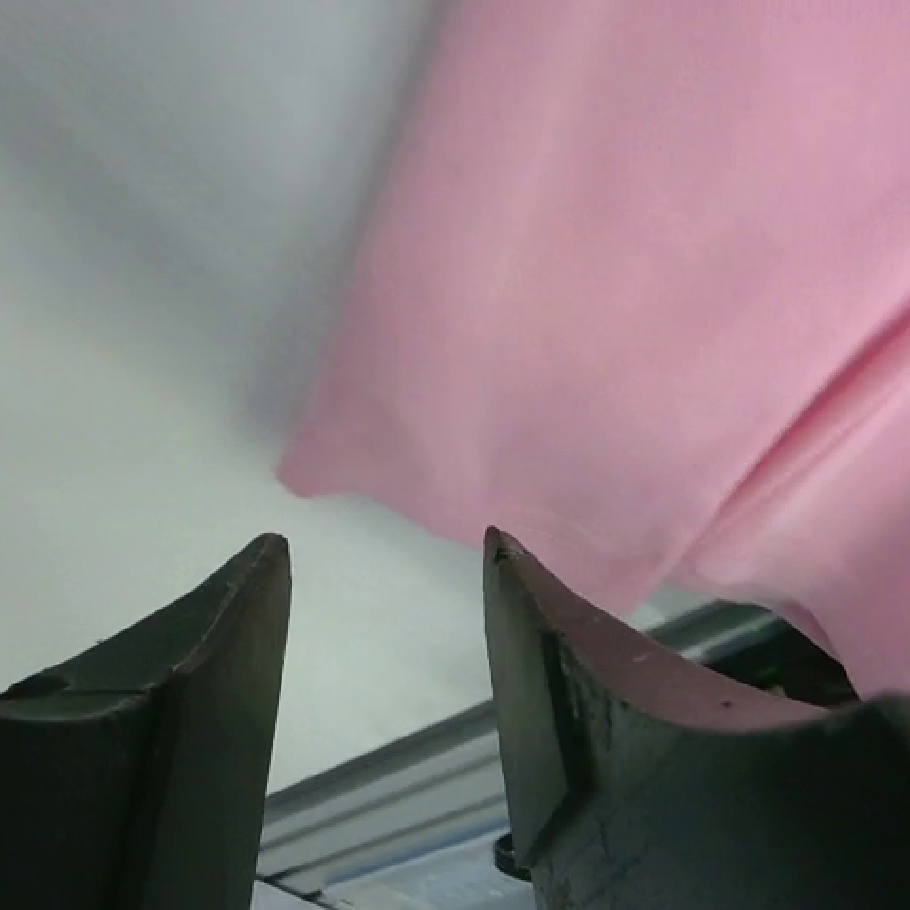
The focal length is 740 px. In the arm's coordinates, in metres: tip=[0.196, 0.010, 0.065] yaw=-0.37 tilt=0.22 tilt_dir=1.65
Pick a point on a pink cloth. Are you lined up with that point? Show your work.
Pink cloth: pixel (658, 336)
Where the gripper would land: (406, 391)
Offset right in the image: about 0.060 m
Offset up in the image: about 0.019 m
Image right, in the arm's axes = (cos(yaw), sin(yaw)) = (cos(-0.37), sin(-0.37)) = (0.932, -0.362)
Image up, in the arm's axes = (-sin(yaw), cos(yaw)) = (0.362, 0.932)
Move = offset right * image right + offset up * image up = 0.060 * (0.932, -0.362) + 0.019 * (0.362, 0.932) = (0.063, -0.004) m
Target = tip + move = (0.196, 0.010) + (0.063, -0.004) = (0.259, 0.006) m
Distance to move = sqrt(0.063^2 + (-0.004)^2) = 0.063 m
Lined up (within 0.02 m)? 0.063 >= 0.02, so no
